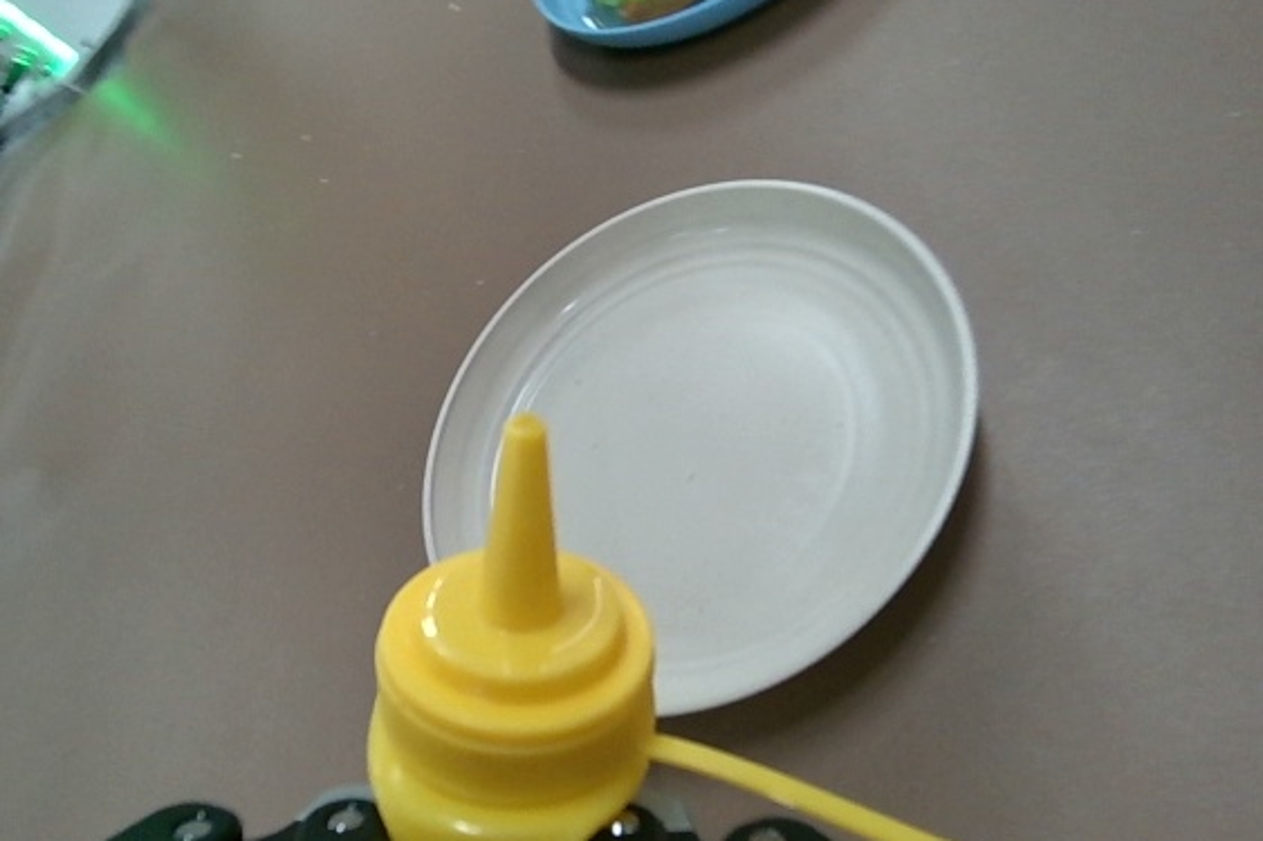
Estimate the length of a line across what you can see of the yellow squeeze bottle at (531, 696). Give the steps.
Physical size: about 3.6 cm
Endpoints: (378, 696), (651, 696)
Size in pixels = 651 - 378 = 273 px
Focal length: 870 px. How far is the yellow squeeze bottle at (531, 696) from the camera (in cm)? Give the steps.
Distance = focal length * physical size / size in pixels = 870 * 3.6 / 273 = 11.5 cm
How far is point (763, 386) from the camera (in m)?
0.303
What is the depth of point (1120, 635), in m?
0.222
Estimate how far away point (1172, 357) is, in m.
0.246
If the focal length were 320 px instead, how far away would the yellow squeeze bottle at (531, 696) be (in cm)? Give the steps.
Distance = focal length * physical size / size in pixels = 320 * 3.6 / 273 = 4.2 cm
